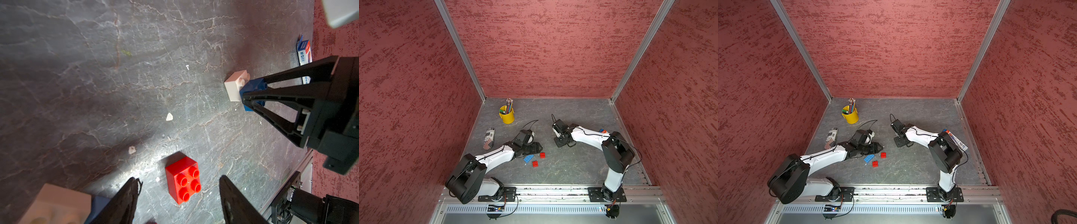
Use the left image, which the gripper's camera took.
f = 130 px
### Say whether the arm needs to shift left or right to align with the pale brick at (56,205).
Left.

